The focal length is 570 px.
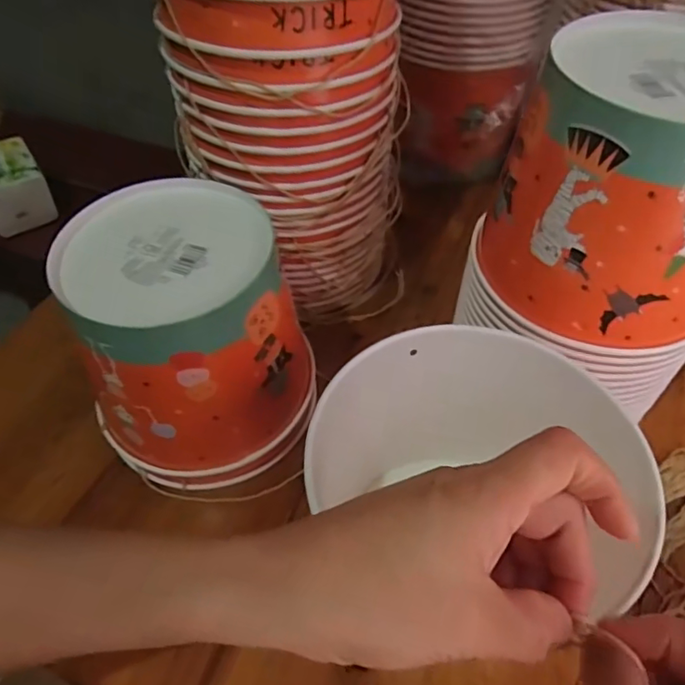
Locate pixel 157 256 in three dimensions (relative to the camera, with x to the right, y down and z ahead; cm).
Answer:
(-11.2, -5.2, 34.4)

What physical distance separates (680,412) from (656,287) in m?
0.186

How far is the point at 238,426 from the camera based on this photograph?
14.38 inches

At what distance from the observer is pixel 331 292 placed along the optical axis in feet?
1.616

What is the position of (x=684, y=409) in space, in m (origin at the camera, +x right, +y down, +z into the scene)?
(0.268, 0.053, 0.443)

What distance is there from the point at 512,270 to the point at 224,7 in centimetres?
22.9

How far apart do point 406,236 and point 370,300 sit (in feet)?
0.358

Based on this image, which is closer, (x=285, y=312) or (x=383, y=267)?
(x=285, y=312)

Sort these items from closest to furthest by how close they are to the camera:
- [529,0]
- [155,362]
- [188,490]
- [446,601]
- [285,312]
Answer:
[446,601], [155,362], [285,312], [188,490], [529,0]

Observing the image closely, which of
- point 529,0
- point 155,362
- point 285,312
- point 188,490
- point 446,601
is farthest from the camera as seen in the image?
point 529,0

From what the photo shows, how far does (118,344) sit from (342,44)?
22.8 centimetres

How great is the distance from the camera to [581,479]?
0.206m

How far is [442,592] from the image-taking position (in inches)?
7.12

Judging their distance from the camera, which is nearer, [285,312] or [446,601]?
[446,601]

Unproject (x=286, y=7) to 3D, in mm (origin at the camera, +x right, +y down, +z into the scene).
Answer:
(-32, -193, 325)

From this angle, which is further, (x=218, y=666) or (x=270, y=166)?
(x=270, y=166)

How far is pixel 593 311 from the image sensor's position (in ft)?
1.065

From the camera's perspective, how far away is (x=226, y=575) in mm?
181

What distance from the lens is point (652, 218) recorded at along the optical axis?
280 millimetres

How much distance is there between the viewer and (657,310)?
1.044 ft

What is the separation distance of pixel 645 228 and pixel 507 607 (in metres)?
0.201

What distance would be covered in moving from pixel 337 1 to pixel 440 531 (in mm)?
307

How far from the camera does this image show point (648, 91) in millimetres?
291
